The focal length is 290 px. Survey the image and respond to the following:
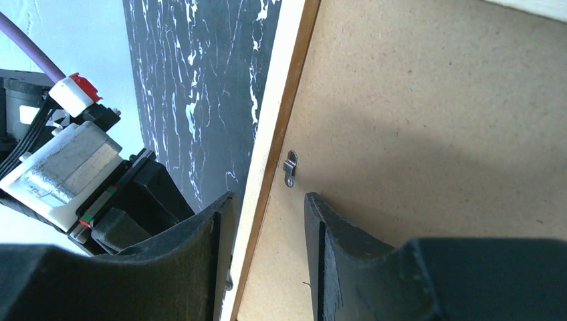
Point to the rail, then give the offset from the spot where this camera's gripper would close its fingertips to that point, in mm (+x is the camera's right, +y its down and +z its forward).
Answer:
(274, 134), offset (2, -34, 15)

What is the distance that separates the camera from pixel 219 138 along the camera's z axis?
0.26 metres

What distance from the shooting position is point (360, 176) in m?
0.13

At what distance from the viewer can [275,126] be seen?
0.16 m

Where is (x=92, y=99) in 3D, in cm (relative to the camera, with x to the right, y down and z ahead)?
(-11.4, -3.8, 17.0)

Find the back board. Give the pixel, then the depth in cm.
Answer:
[435,134], 9.9 cm

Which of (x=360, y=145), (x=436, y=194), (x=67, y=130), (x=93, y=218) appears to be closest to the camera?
(x=436, y=194)

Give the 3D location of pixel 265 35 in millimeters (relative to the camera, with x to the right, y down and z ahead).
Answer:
(-11, -76, 172)

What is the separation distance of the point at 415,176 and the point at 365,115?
0.03 m

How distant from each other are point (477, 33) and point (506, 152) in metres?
0.04

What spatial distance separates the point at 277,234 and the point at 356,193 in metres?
0.08

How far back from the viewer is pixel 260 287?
0.760 ft

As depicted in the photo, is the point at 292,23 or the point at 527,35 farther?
the point at 292,23

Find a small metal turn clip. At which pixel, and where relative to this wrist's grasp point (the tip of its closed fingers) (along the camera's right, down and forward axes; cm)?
(289, 168), offset (1.1, -1.5, 1.6)

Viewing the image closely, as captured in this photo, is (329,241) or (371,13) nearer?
(329,241)

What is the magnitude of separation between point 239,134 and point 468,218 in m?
0.17

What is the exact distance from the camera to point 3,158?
22.2 centimetres

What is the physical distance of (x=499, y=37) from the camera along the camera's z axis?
8.1 cm

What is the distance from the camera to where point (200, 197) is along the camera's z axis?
334 mm

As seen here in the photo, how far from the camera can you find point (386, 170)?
0.12 meters
